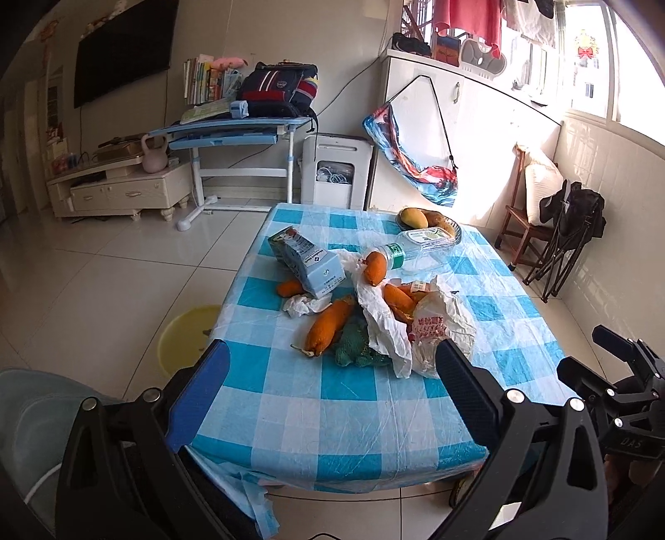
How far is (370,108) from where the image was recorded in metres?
1.269

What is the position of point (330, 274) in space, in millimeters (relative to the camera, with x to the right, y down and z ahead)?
(-1, 5, 295)

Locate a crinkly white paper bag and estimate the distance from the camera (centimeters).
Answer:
[441, 332], 23.6 centimeters

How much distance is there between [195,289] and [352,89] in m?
1.326

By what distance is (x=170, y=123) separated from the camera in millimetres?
1273

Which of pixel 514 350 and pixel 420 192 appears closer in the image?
pixel 514 350

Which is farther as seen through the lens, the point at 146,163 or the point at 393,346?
the point at 146,163

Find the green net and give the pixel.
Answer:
[358, 349]

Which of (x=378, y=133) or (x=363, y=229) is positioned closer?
(x=363, y=229)

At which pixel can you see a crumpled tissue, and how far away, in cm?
(306, 306), 29.7 cm

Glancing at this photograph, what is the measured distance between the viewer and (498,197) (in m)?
1.298

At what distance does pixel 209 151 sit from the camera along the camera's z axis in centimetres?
139.7

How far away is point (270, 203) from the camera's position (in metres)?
1.559

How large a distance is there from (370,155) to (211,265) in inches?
37.18

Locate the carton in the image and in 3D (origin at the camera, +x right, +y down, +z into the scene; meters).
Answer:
[308, 262], at (-0.026, -0.008, 0.287)

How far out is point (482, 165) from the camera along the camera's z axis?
119.3 cm

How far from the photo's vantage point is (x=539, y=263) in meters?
1.135

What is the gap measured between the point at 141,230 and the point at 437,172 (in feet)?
5.679

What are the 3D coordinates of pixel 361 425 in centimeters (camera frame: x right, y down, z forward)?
(2.7, 14.0, 20.0)

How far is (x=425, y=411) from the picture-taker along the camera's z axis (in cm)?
21.2

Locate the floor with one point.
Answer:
(104, 270)

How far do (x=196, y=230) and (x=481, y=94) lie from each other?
5.638 ft
